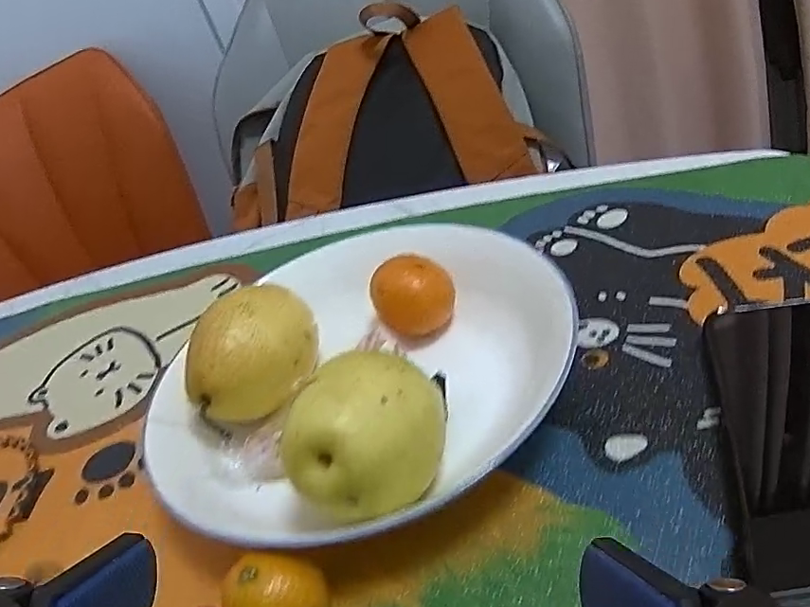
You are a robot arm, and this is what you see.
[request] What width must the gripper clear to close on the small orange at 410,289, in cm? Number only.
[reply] 4.2
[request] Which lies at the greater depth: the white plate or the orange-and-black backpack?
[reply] orange-and-black backpack
